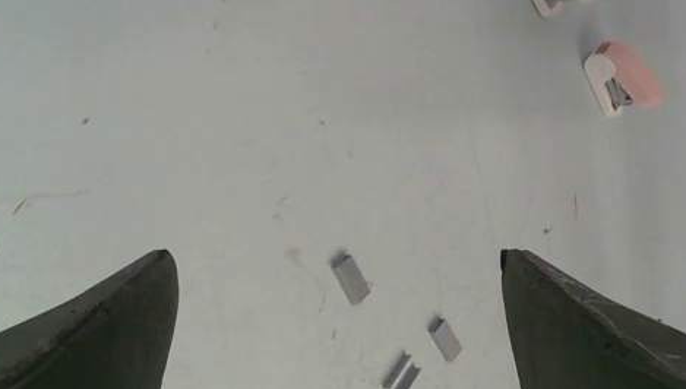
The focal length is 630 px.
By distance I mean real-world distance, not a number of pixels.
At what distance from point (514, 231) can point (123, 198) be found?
0.290 meters

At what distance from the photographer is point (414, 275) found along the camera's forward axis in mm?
396

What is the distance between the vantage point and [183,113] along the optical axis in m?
0.304

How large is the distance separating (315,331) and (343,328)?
0.019m

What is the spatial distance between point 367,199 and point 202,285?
0.116m

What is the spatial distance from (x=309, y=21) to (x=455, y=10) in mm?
131

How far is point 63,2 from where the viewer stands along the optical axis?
272 millimetres

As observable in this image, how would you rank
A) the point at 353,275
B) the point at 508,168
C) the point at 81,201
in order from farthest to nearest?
the point at 508,168
the point at 353,275
the point at 81,201

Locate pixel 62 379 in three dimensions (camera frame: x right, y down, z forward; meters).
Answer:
(-0.040, 0.026, 0.089)

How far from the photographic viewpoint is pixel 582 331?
9.9 centimetres

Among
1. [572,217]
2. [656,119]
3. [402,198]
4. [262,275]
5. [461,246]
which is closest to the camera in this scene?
[262,275]

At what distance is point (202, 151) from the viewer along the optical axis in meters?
0.310

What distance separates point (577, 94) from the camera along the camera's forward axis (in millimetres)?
529

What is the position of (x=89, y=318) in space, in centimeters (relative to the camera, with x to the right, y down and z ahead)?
(-4.0, 2.0, 10.0)

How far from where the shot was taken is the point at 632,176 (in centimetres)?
58.1

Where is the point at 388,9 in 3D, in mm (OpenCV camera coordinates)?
(29, -117, 396)

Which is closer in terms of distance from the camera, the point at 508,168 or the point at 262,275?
the point at 262,275

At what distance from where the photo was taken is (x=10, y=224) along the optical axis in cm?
25.4

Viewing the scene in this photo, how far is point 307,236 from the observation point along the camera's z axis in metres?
0.347

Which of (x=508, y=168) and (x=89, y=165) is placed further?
(x=508, y=168)

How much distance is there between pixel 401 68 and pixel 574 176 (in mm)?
206

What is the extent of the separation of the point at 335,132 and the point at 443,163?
0.302 feet

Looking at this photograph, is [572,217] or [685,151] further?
[685,151]
